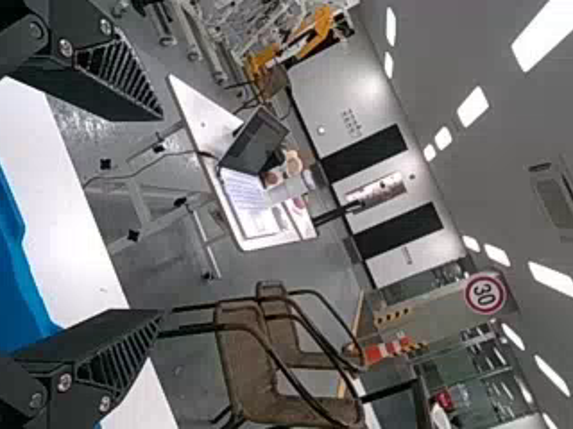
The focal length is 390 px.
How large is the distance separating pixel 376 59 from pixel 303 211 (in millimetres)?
7271

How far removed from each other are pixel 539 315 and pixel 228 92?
19.379ft

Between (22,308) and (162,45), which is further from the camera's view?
(162,45)

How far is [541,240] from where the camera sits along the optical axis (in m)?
4.681

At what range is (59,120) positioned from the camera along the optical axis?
1.797 metres

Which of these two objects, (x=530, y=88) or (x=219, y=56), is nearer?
(x=530, y=88)

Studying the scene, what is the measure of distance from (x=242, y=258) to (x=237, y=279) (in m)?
0.290

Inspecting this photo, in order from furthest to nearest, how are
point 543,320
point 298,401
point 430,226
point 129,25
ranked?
point 430,226
point 543,320
point 129,25
point 298,401

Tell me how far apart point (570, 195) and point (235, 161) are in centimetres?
350.4

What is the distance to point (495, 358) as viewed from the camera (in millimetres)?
9618

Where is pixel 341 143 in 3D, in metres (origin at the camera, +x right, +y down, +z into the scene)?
(1.253, -1.619, 8.849)

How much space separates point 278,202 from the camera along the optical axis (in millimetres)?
1685

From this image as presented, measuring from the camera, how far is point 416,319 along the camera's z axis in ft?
25.353

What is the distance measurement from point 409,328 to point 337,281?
2.327 meters

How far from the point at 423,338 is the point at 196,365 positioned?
6804 mm

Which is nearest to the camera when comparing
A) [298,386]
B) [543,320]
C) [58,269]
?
[58,269]

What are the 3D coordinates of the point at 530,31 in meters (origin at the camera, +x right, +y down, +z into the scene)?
(1.853, -1.394, 2.852)

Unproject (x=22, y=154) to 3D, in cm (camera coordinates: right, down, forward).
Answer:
(-31.0, -7.1, 46.4)

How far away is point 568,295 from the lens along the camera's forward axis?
4.587m

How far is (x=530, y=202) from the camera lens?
4517 millimetres

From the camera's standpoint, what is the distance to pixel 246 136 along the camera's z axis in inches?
48.11

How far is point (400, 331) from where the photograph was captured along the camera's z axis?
25.543 feet

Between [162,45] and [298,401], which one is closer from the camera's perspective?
[298,401]
